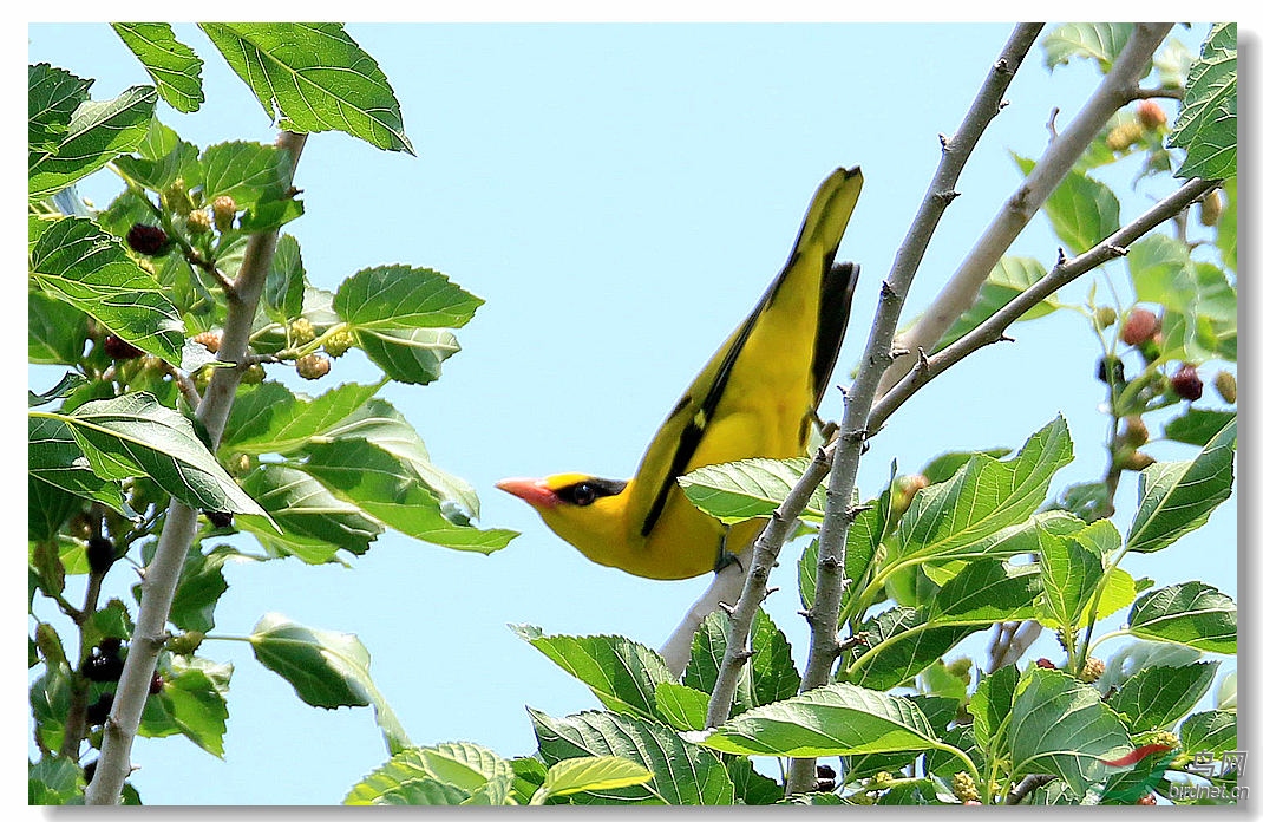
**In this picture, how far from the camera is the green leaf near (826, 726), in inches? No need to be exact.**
30 in

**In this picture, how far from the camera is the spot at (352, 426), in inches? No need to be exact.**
40 in

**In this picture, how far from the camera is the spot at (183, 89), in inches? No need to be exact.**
35 in

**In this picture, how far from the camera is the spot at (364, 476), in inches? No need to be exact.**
39 in

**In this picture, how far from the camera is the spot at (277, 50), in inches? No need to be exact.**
34 in

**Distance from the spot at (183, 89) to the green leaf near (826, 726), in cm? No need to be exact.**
41 cm

